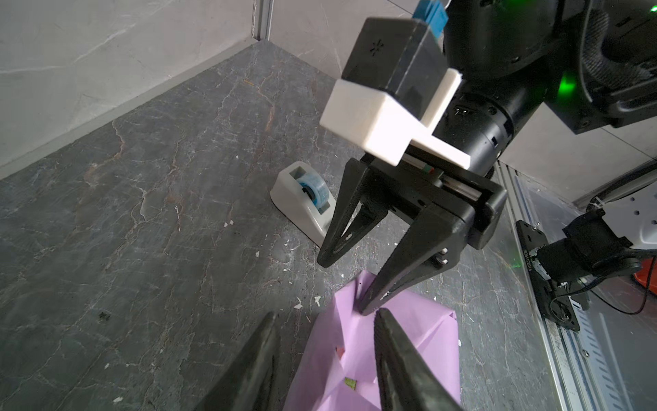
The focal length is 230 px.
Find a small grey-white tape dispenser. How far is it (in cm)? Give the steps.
Position in the image: (305, 203)
Edge pixels: (289, 219), (325, 182)
Apparent size = √((325 - 289)² + (219 - 182)²) = 52 px
Actual size ≈ 7.2 cm
Distance = focal length × actual size / apparent size = 230 × 7.2 / 52 = 31.8 cm
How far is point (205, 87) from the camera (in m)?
0.416
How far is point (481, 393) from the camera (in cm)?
28.1
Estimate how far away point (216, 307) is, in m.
0.237
